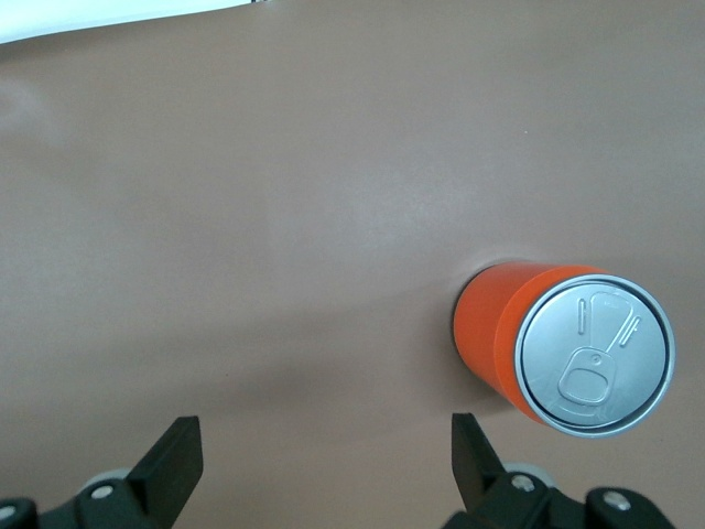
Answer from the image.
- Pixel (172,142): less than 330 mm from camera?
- no
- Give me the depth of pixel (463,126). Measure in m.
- 0.618 m
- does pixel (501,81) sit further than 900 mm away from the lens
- no
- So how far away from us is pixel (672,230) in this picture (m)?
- 0.633 m
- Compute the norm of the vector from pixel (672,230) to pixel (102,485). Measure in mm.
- 760 mm
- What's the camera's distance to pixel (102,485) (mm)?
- 116 mm
